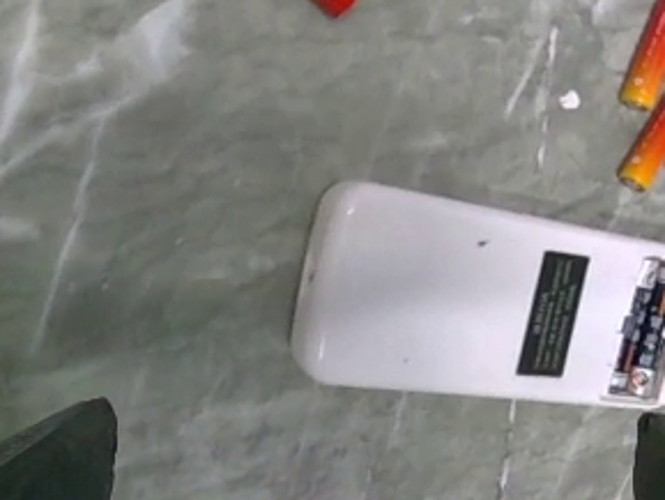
1. Give the depth of the spot at <132, 441> relative to the camera. Give it in centimetres. Leave out the unit.
23
2. Verify: the spot at <166, 236> has smaller depth from the camera than the spot at <357, 471>.
Yes
3. What's the as-the-crow-flies distance from the spot at <166, 236> to the spot at <357, 471>? Give it in centimetres. Leave out the unit.
9
4. Can you measure the spot at <132, 441> to the spot at <169, 337>? Give it in centimetres. Leave out the unit.
3
5. Estimate the distance between the camera and the spot at <169, 337>. Give it in centimetres. Leave out the unit.
23
6. Checking: how far is the spot at <390, 471> from my camera right now? Give it in centimetres. Leave out the unit.
27
